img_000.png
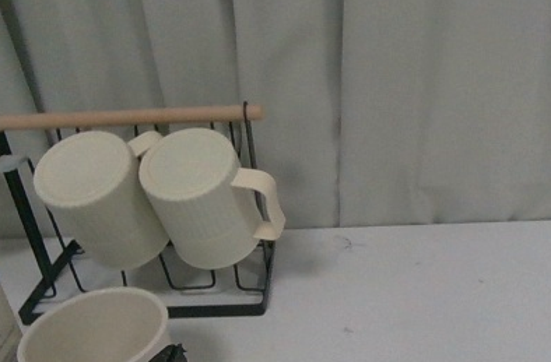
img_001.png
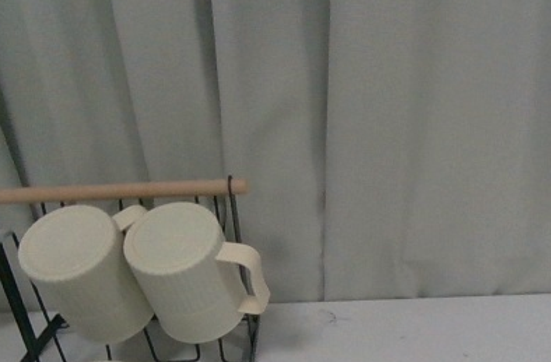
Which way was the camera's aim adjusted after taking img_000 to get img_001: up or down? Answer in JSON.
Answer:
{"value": "up"}
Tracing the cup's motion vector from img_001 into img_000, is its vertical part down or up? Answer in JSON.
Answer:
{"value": "up"}
